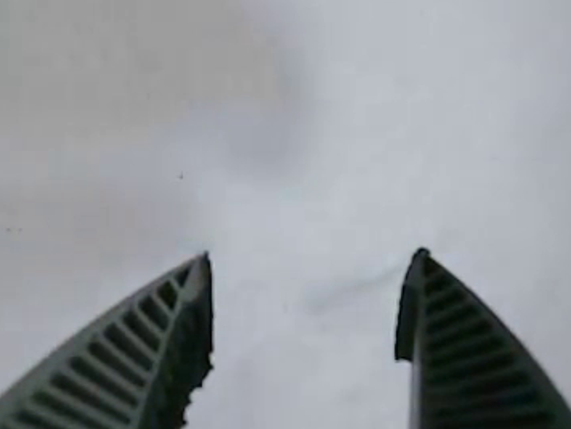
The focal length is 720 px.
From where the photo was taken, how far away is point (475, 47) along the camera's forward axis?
160 mm

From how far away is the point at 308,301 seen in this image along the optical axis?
0.157m

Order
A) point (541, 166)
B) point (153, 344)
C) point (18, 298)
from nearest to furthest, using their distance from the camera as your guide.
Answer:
point (153, 344), point (18, 298), point (541, 166)

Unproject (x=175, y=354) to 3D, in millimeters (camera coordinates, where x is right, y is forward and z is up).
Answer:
(-16, 104, -20)

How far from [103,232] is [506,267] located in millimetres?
89

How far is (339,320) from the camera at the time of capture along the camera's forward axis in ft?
0.520

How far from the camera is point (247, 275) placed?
15.3 centimetres

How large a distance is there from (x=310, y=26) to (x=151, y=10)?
0.034 metres

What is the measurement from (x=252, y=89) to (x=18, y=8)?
50 mm

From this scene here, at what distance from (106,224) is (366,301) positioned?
0.058m

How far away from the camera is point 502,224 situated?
16.5cm

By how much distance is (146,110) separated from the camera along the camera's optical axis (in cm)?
14.6

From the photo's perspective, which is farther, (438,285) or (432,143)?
(432,143)

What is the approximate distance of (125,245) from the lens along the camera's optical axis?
0.147 meters

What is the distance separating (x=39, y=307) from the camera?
0.475 feet

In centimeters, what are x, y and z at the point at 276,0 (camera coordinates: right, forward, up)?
(-0.2, 15.0, 4.5)

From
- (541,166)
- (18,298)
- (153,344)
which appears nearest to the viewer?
(153,344)

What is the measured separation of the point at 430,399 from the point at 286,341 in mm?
63

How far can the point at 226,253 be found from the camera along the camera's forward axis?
152 millimetres

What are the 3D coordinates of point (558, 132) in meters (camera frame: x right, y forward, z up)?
(0.062, 0.166, 0.019)

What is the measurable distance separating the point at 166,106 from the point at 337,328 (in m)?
0.060

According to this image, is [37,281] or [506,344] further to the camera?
[37,281]

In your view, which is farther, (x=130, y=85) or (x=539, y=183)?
(x=539, y=183)
